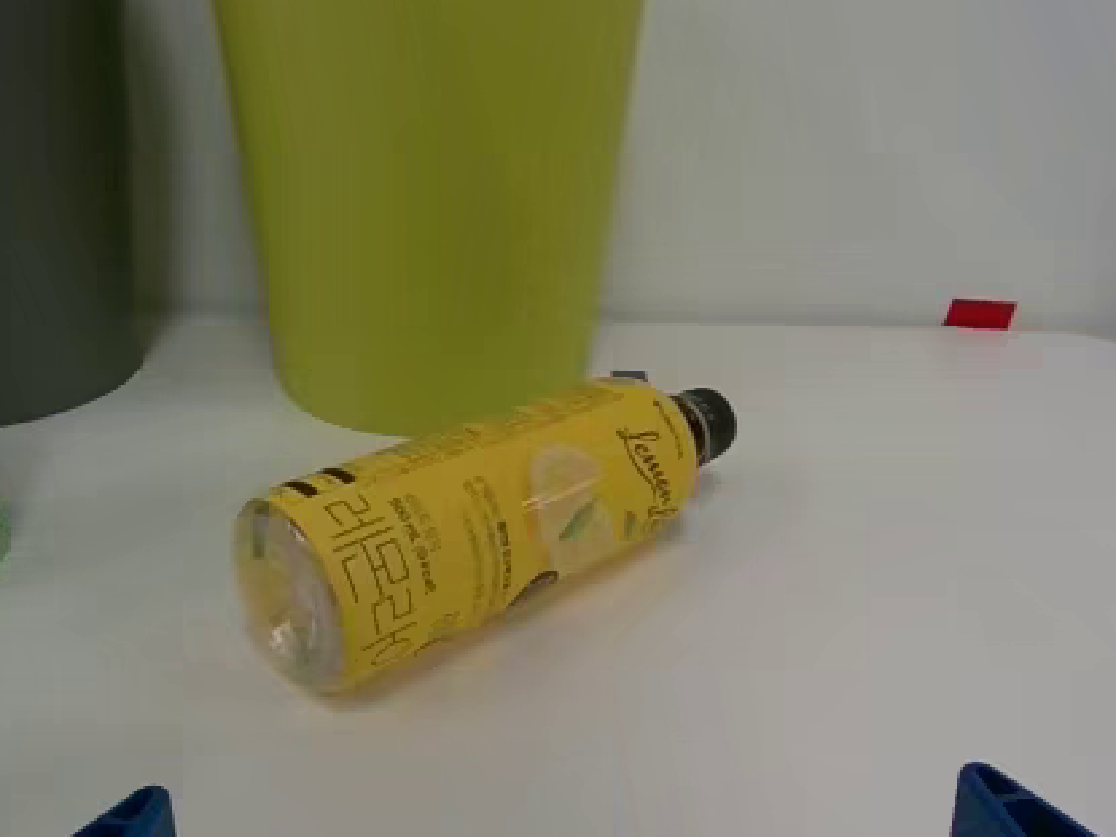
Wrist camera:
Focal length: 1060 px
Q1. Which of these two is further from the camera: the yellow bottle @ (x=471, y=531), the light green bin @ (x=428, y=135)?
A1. The light green bin lies farther out.

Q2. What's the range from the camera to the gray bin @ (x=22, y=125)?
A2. 43 cm from the camera.

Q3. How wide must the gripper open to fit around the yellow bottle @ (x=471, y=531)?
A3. Just about 6 cm.

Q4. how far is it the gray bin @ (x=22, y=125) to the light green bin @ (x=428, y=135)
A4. Approximately 17 cm.

